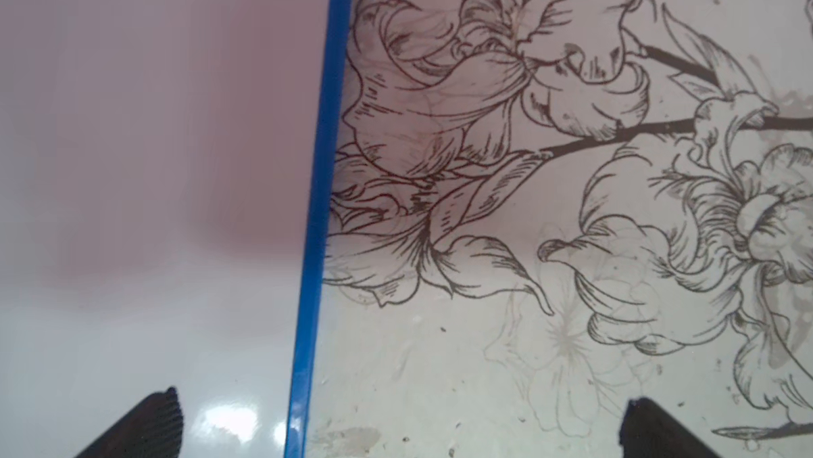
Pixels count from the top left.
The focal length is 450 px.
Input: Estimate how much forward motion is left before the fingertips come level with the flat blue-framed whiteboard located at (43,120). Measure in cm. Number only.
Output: 5.3
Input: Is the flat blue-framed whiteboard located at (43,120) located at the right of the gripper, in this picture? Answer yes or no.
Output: no
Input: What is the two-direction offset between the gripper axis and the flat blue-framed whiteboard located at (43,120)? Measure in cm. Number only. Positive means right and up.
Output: (-9.7, 4.2)
